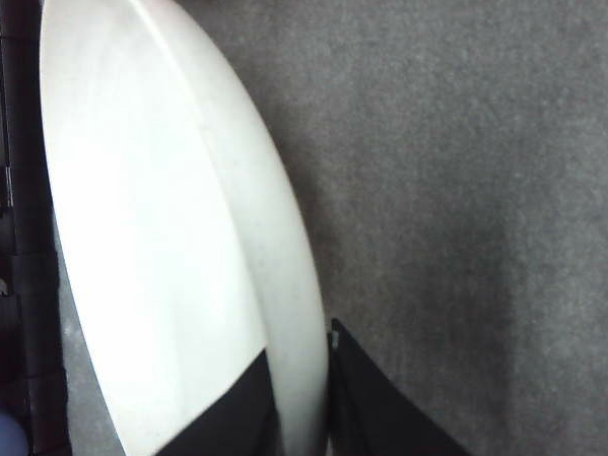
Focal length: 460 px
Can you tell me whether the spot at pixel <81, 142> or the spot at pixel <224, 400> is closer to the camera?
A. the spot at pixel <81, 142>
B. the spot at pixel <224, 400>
B.
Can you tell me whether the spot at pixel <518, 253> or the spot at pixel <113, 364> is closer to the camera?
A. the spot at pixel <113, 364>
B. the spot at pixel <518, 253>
B.
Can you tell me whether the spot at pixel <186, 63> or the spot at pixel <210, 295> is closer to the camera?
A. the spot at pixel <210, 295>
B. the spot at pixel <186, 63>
B.
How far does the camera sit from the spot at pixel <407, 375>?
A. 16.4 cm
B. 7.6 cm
A.
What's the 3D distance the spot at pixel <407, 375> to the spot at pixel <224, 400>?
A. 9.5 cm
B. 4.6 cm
A.
